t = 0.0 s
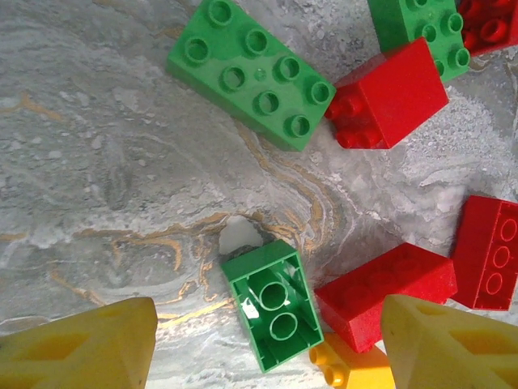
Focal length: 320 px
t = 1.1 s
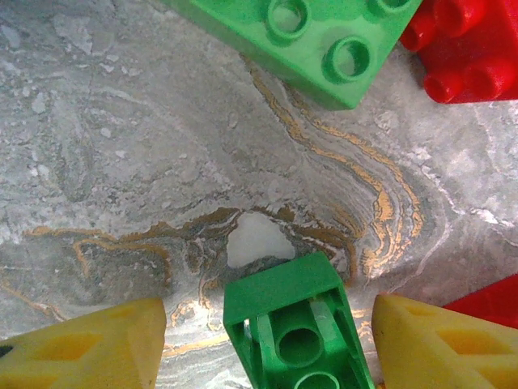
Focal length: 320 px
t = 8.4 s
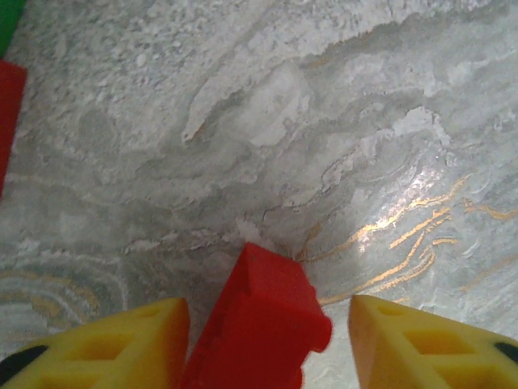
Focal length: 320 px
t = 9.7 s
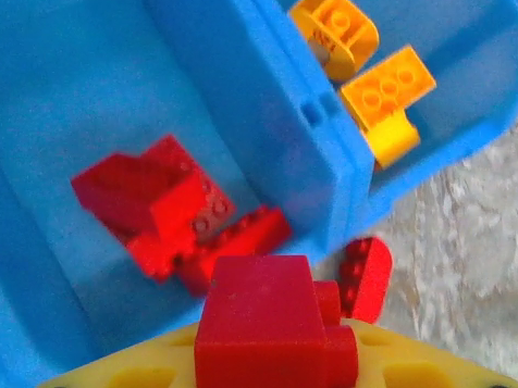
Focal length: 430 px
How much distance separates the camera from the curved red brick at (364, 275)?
Seen from the camera, the curved red brick at (364, 275) lies at a depth of 10.5 inches.
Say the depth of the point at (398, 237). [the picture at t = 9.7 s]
From the lens, the point at (398, 237) is about 12.4 inches away.
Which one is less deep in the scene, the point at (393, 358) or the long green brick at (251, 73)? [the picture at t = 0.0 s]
Checking the point at (393, 358) against the long green brick at (251, 73), the one with less depth is the point at (393, 358).
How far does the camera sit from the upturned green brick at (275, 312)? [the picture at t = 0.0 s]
Looking through the camera, the upturned green brick at (275, 312) is about 5.5 inches away.
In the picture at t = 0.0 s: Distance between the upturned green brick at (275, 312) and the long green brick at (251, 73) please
Straight-line distance, the upturned green brick at (275, 312) to the long green brick at (251, 73): 4.0 inches.
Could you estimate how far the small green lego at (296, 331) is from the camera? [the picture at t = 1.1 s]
The range from the camera to the small green lego at (296, 331) is 3.6 inches.
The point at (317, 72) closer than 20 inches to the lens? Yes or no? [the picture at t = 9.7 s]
Yes.
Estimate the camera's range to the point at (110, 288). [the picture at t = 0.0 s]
From where the picture was taken, the point at (110, 288) is about 5.3 inches away.
